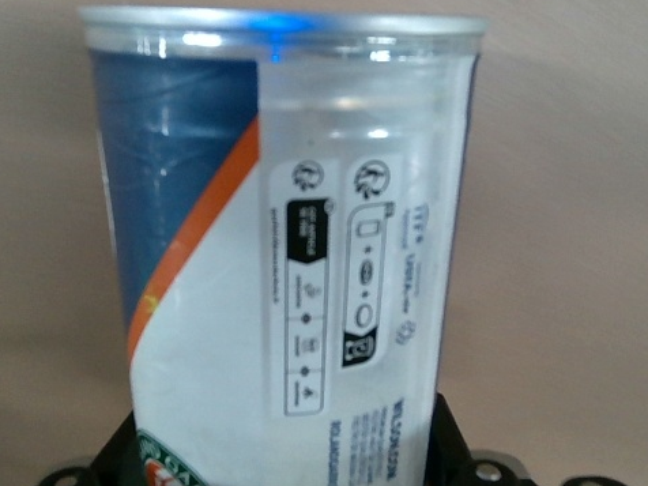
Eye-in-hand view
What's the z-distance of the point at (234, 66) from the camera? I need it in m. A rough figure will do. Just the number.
0.08
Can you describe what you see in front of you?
I see a container close up, with a shiny rim, a blue, white and orange design, and small printed symbols and text. Black parts with round metal fasteners show along the bottom edge. The background is a plain, blurry brownish surface.
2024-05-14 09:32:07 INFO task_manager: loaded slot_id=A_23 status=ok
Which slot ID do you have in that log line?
The slot ID is A_23.
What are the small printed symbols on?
The side of the container
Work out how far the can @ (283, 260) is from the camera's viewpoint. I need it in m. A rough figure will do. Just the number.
0.09
